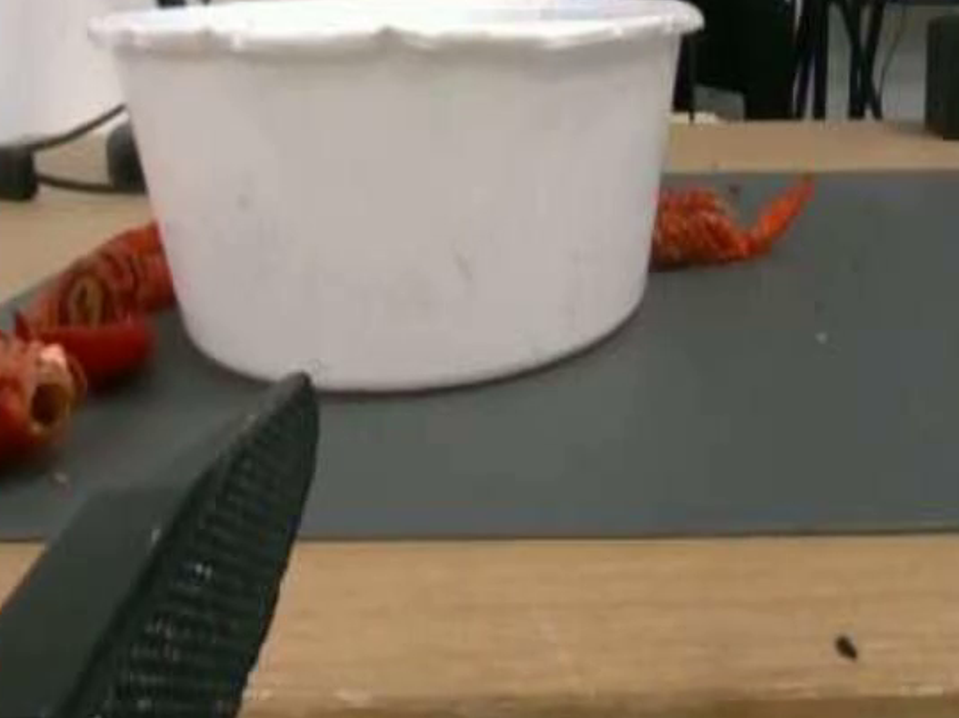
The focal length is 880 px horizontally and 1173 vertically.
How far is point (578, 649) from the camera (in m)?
0.18
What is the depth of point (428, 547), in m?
0.21
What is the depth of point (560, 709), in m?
0.17
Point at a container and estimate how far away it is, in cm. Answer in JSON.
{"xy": [401, 186], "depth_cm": 25.9}
